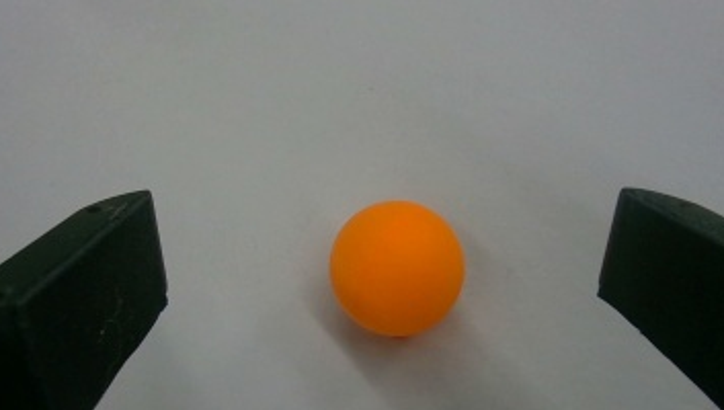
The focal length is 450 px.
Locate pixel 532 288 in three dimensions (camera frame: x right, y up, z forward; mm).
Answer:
(57, -28, 149)

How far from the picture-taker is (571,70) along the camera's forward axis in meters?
0.203

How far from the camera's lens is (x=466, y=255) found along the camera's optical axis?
0.516ft

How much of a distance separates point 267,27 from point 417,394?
193 mm

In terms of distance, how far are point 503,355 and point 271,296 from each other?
0.256 feet

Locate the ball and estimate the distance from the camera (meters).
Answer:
[398,269], 0.122 meters

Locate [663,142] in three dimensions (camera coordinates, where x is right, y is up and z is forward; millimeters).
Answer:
(119, 25, 179)

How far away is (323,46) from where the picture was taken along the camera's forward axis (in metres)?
0.224

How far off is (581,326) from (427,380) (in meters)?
0.052

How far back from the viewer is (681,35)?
21.0 centimetres

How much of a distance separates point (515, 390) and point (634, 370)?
36mm

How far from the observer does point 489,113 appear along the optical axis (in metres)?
0.192

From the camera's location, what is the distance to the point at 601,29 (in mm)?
217

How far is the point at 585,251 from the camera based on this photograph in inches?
6.12

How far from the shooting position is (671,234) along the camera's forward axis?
2.99 inches

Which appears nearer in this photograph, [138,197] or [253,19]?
[138,197]

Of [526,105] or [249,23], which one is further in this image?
[249,23]
